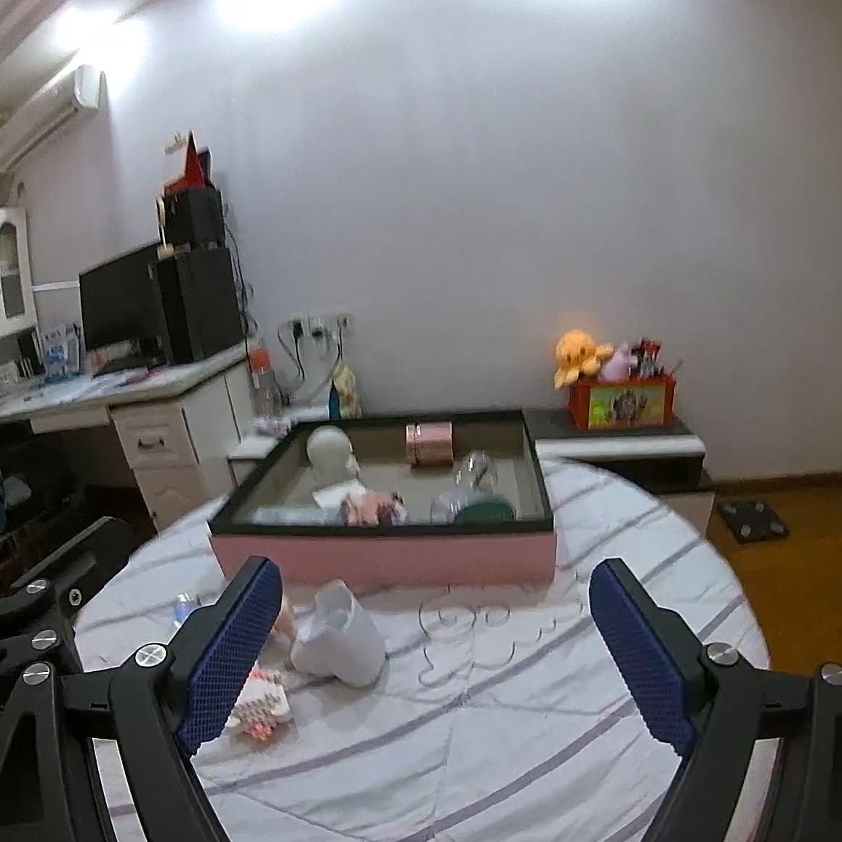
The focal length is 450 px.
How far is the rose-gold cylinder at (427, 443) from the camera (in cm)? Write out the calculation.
Physical size ≈ 5.0 cm
Endpoints: (405, 444), (452, 443)
Apparent size = √((452 − 405)² + (444 − 443)²) = 47 px
Distance = focal length × physical size ÷ apparent size = 450 × 5.0 ÷ 47 = 47.9 cm
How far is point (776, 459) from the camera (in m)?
1.449
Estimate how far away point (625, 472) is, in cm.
118.7
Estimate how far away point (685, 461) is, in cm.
113.8
